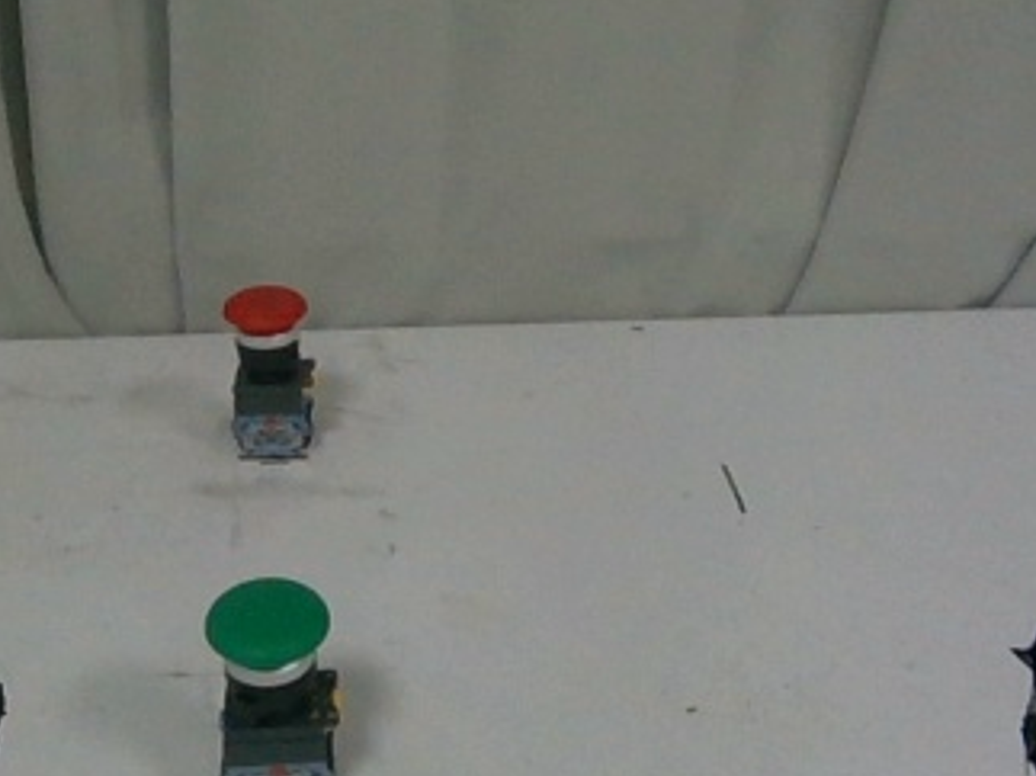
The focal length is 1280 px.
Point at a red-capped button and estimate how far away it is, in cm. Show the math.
Pixel: (264, 312)
Opposite edges: (222, 311), (306, 311)
Size in pixels = 306 − 222 = 84 px
True size ≈ 3.7 cm
Depth = focal length × true size ÷ size in pixels = 1280 × 3.7 ÷ 84 = 56.4 cm
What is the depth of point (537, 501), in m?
0.57
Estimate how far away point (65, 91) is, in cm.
61.4
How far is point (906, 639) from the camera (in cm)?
48.7
